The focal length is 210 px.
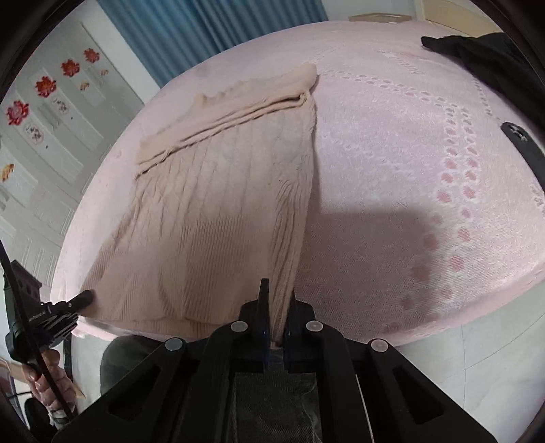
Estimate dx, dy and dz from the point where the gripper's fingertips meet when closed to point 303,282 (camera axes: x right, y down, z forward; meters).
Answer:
(0.019, 0.002, 0.026)

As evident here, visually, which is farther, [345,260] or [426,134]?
[426,134]

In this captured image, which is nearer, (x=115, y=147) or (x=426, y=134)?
(x=426, y=134)

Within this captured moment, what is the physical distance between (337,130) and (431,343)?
24.1cm

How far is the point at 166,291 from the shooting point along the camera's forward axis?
0.614 feet

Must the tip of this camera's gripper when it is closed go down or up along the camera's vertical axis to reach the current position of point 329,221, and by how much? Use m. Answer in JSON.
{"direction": "up", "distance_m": 0.045}

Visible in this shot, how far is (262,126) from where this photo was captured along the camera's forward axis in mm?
275

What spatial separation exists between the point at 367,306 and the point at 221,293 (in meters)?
0.113

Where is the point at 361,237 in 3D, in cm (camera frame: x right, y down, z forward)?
(6.6, 0.4, 15.6)

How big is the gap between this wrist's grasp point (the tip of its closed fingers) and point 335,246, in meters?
0.060

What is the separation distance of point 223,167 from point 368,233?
18.8 cm

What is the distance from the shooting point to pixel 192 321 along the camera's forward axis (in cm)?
15.9

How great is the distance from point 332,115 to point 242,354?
28.6 cm

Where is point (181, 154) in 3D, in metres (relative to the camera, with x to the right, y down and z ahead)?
(-0.166, -0.134, 0.323)

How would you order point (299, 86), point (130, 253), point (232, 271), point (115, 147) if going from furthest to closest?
point (115, 147) → point (299, 86) → point (130, 253) → point (232, 271)

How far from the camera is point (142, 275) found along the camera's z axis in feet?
0.704

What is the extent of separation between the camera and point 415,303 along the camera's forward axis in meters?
0.119

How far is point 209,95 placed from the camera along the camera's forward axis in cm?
49.0

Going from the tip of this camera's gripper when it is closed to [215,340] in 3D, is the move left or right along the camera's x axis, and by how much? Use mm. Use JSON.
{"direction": "left", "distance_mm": 24}

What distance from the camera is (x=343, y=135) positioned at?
8.68 inches

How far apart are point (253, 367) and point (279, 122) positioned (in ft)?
0.940

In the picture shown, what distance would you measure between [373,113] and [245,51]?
3.255 ft

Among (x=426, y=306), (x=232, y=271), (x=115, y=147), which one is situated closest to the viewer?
(x=426, y=306)

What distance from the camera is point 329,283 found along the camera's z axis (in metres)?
0.149

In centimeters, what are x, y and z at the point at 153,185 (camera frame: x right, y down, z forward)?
(-20.8, -7.8, 30.5)

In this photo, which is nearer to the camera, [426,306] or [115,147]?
[426,306]

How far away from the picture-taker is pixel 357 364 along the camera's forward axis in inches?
2.44
